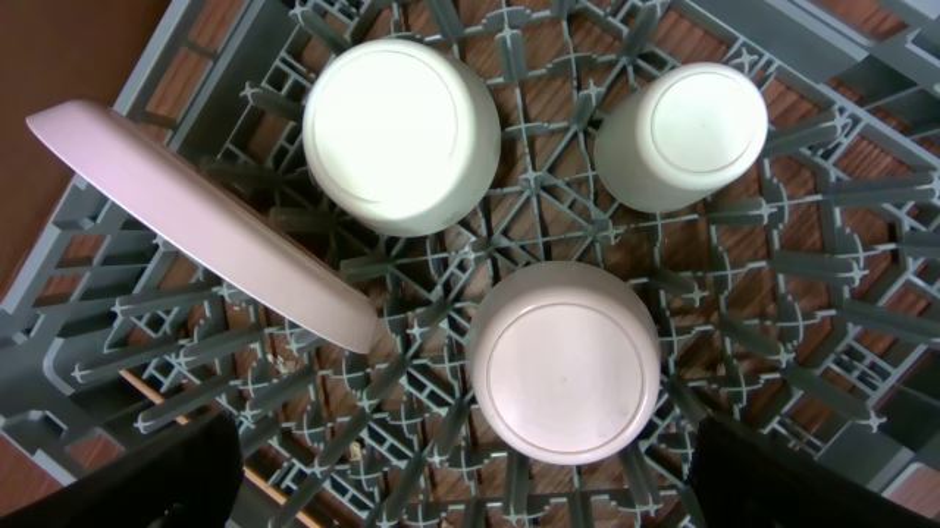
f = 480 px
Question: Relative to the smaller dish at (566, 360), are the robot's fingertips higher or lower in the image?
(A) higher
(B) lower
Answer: B

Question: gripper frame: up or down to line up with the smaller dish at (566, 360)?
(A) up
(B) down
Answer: B

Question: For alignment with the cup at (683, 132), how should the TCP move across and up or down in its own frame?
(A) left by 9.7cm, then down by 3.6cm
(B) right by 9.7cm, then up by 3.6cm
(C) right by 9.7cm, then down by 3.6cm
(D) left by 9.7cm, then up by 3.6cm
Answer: B

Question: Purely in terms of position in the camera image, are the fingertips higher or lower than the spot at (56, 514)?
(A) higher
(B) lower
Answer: A

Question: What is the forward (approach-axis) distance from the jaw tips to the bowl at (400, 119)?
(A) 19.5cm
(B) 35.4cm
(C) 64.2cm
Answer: A

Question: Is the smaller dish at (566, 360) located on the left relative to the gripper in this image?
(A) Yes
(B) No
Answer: B

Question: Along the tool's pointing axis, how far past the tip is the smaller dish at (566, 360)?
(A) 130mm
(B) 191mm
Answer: A

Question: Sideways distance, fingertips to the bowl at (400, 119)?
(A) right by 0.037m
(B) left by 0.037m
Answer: B

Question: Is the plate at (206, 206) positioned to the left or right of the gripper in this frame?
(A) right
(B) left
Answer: B

